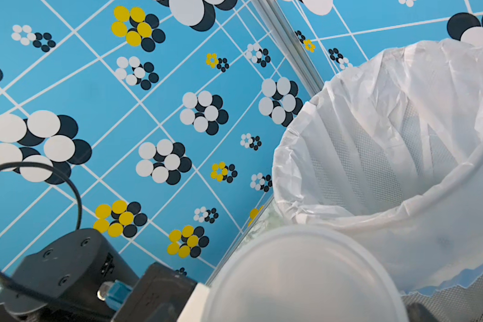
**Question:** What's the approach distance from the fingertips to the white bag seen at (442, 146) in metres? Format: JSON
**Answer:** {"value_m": 0.298}

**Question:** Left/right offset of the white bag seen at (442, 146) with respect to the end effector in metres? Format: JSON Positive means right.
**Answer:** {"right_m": 0.207}

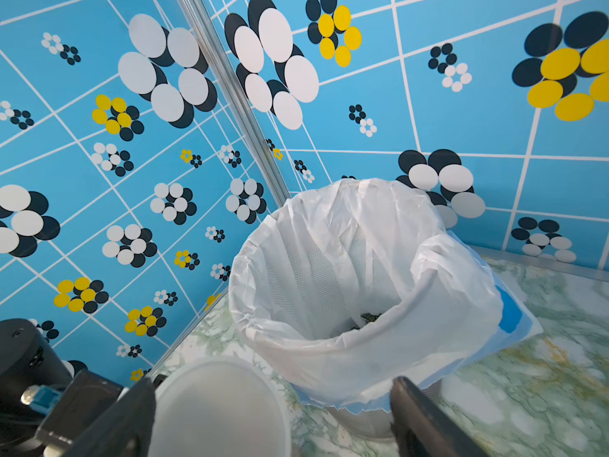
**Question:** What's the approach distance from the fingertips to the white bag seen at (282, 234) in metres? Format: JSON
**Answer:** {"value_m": 0.296}

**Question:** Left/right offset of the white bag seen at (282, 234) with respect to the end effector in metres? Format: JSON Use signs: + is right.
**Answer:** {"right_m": 0.022}

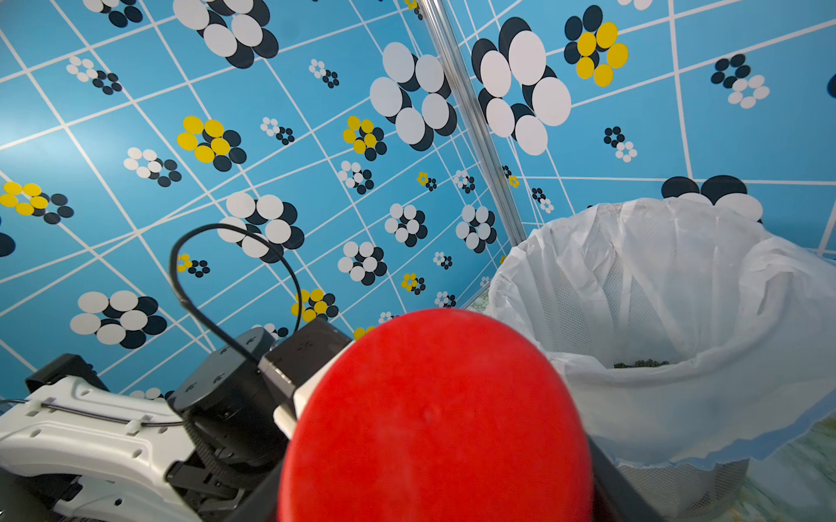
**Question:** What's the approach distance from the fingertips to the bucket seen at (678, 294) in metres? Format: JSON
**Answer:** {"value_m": 0.227}

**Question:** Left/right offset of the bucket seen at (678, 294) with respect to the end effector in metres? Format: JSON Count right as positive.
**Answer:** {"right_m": 0.283}

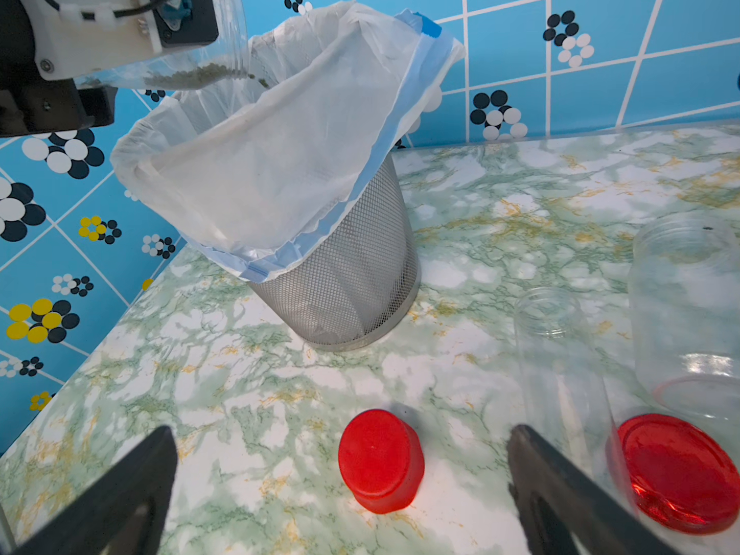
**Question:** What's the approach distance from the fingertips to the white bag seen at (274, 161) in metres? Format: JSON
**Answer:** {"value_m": 0.155}

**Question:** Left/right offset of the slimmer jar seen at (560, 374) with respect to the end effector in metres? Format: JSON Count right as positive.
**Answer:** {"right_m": 0.195}

